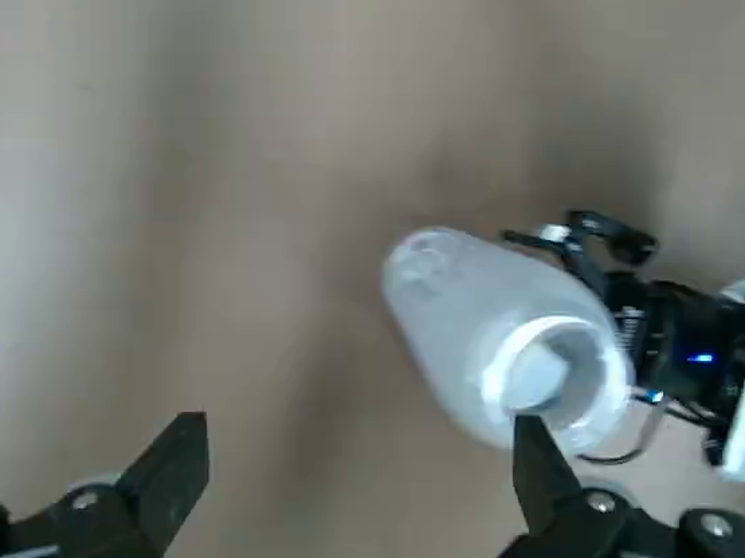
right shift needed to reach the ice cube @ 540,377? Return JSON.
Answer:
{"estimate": true}
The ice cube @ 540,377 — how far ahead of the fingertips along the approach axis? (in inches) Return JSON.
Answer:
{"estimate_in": 5.0}
